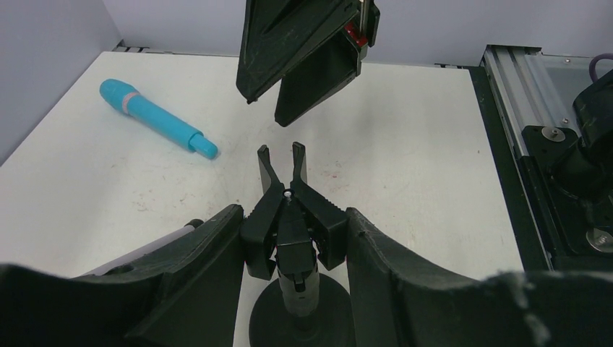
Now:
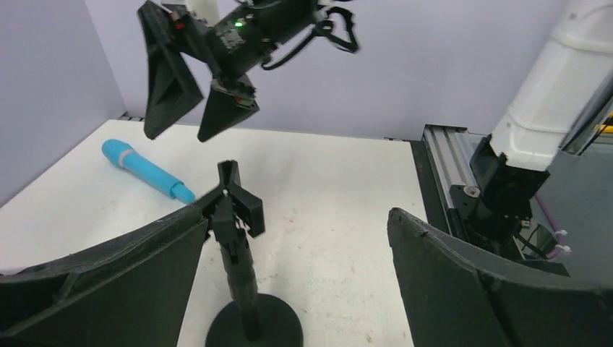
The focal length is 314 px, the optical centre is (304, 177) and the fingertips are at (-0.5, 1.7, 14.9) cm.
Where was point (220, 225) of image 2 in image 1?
[287, 250]
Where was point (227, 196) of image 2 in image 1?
[290, 200]
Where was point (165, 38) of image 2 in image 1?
out of view
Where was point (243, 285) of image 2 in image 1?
[305, 305]
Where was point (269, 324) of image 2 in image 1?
[322, 309]
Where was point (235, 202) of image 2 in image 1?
[304, 211]
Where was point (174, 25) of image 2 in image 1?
out of view
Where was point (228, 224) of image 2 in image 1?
[299, 247]
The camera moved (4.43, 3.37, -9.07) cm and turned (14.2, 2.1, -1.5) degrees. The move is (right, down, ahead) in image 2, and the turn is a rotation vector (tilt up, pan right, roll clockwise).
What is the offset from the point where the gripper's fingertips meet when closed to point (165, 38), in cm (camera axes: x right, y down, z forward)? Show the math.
Same point in image 1: out of view, so can't triangulate
Estimated depth ≈ 28.3 cm
Right of the camera ≈ -12.7 cm
Down from the camera ≈ -12.7 cm
Offset = (right, down, depth) − fingertips = (-12.7, -12.7, 28.3) − (-0.5, 1.7, 14.9) = (-12.2, -14.4, 13.4) cm
Is that point where the fingertips would close? no
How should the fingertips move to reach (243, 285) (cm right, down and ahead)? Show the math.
Same point in image 1: (305, 305)
Lens distortion: small
Corrected for the turn = (305, 305) rotated by (-14.2, -2.1, 1.5) degrees = (288, 408)
Shift in y = 408 − 285 = 123 px
Pixels from centre = 408 − 177 = 231 px
Depth = (focal length × move down − pixels from centre × move ahead) / shift = (314 × 3.37 − 231 × (-9.07)) / 123 = (1058.18 − (-2095.17)) / 123 = 3153.35 / 123 = 25.6 cm
Right of the camera = (x − centre x) × depth / focal length = (243 − 304) × 25.6 / 314 = -5.0 cm
Down from the camera = (y − centre y) × depth / focal length = (285 − 177) × 25.6 / 314 = 8.8 cm
Offset = (right, down, depth) − fingertips = (-5.0, 8.8, 25.6) − (-0.5, 1.7, 14.9) = (-4.5, 7.1, 10.7) cm
Is that point where the fingertips would close? no
